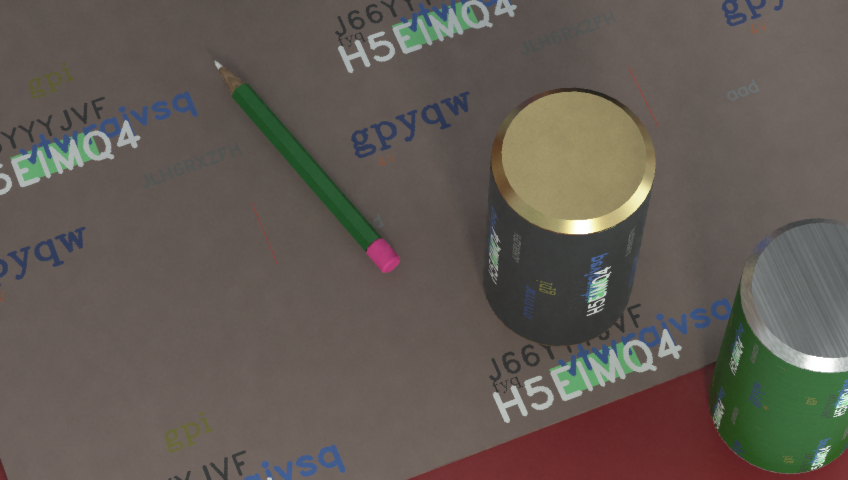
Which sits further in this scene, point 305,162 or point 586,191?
point 305,162

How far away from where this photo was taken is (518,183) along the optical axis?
3.387ft

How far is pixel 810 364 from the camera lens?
1.003 m

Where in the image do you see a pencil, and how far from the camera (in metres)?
[311,172], 1.160 metres

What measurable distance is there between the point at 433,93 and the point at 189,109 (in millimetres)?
112

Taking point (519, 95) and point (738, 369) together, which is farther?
point (519, 95)

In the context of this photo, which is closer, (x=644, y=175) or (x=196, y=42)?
(x=644, y=175)

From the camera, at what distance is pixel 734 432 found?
109.4 centimetres

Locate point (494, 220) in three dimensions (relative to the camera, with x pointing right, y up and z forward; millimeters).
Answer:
(29, 8, 1065)

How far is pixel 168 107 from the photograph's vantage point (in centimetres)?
118.4

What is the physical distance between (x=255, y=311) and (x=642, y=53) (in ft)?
0.716

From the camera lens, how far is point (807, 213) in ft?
3.819

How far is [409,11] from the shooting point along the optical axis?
3.958ft

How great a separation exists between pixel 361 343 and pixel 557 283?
10.8 cm

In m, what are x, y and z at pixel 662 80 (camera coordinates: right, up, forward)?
(0.109, 0.073, 1.192)

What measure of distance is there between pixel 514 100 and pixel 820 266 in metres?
0.217

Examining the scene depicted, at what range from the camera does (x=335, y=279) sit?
3.766 ft

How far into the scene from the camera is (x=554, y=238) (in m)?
1.033
